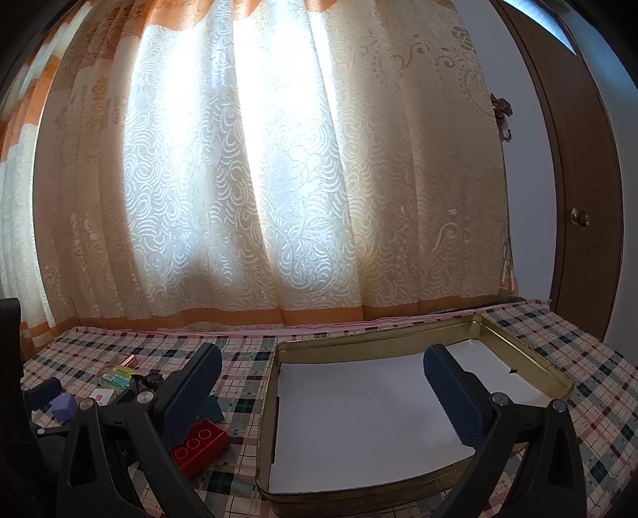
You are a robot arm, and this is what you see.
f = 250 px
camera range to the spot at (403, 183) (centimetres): 36
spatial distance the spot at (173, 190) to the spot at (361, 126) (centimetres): 36
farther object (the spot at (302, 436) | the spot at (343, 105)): spot at (343, 105)
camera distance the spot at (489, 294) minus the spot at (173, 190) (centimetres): 6
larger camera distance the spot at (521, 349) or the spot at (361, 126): spot at (361, 126)
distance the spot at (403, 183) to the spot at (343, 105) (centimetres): 18
